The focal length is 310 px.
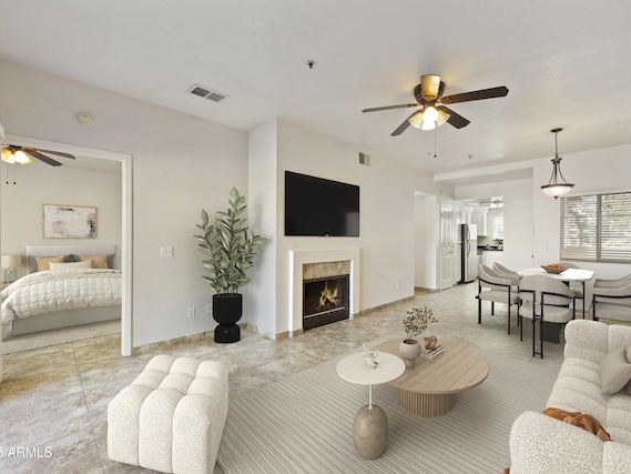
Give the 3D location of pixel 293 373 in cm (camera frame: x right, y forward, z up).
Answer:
(-22, 311, -139)

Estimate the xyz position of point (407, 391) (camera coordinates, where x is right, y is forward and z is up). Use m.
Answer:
(0.71, 2.30, -1.18)

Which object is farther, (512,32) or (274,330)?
(274,330)

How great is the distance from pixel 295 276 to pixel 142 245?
75.6 inches

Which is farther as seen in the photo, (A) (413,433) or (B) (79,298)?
(B) (79,298)

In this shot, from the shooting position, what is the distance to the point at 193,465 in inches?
66.2

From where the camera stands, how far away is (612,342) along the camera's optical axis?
2231 mm

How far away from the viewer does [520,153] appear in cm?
546

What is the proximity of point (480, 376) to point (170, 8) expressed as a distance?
3.48 m

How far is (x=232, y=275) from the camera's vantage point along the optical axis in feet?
13.1

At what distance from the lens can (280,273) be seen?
4.16 meters

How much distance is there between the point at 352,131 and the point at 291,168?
111 centimetres

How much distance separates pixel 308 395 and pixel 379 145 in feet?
13.4

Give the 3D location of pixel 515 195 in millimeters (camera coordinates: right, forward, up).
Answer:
(4911, 7298, 1005)

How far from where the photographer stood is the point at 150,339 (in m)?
3.75

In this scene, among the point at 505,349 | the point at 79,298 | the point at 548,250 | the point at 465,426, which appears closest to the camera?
the point at 465,426

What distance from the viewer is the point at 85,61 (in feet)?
9.53

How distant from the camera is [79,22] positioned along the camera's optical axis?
2.39 m

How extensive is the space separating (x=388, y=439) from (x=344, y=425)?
335 mm

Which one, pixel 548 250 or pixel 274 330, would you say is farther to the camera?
pixel 548 250

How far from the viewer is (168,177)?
387cm

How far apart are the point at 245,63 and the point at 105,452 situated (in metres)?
3.16

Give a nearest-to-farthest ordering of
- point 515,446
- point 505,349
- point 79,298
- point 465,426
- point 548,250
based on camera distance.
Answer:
point 515,446 < point 465,426 < point 505,349 < point 79,298 < point 548,250
